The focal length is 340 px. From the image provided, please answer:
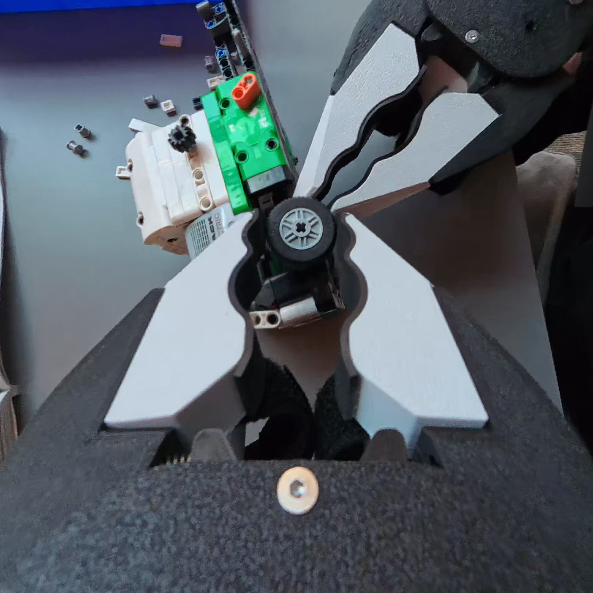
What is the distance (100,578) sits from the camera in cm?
4.7

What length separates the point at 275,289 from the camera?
15.9cm

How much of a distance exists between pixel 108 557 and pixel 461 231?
0.844ft

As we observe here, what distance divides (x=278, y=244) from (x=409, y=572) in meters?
0.109

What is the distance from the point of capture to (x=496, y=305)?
24.0 cm

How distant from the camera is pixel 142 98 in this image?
0.246m

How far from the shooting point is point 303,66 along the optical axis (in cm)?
25.0

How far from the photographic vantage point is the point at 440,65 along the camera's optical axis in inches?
6.14

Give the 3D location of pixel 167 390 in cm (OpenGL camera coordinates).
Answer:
(-2.5, -1.8, -7.1)

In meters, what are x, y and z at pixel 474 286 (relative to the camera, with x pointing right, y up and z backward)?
(0.127, 0.010, -0.240)

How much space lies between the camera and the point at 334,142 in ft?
0.488

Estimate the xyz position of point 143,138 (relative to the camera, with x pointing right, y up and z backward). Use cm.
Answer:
(-8.1, 8.6, -17.5)

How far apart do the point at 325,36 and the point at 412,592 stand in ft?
1.061

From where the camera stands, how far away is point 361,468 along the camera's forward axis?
0.056 meters

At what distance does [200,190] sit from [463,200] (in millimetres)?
192

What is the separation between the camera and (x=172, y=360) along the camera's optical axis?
7.7cm
